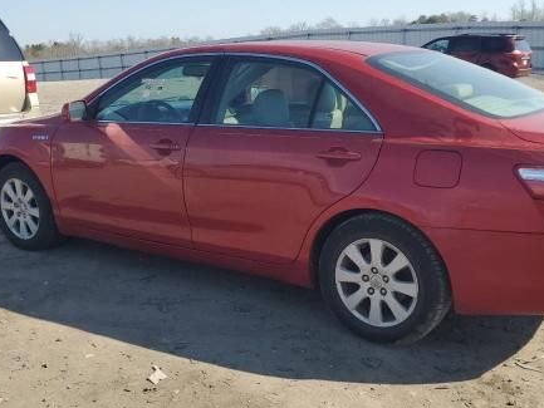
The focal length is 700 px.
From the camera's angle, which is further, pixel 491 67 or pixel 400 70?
pixel 491 67

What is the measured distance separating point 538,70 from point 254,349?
2830 centimetres

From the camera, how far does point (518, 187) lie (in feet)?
10.8

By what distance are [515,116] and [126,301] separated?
2685 mm

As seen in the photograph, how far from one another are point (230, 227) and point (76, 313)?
1.13 m

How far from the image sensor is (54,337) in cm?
417

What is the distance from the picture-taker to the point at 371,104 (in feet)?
12.5

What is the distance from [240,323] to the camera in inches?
167

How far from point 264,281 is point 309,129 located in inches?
52.9

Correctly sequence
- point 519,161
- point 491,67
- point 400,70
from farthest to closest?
point 491,67
point 400,70
point 519,161

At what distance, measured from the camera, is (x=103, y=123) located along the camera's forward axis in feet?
16.6

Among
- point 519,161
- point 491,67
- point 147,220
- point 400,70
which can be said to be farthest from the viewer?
point 491,67

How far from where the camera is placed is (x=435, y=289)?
11.7ft

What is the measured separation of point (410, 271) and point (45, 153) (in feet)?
10.1

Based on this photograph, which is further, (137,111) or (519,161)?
(137,111)

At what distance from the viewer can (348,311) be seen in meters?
3.92

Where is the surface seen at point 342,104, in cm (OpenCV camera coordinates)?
(40, -56, 393)

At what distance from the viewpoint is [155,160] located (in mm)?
4645

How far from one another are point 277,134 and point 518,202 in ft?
4.83

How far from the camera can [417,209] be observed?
11.6 ft

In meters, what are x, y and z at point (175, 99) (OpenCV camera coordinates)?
(-0.65, -0.70, 4.76)

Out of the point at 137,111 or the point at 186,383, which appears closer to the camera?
the point at 186,383

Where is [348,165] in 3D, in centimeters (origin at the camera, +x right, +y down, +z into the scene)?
(42, -21, 379)
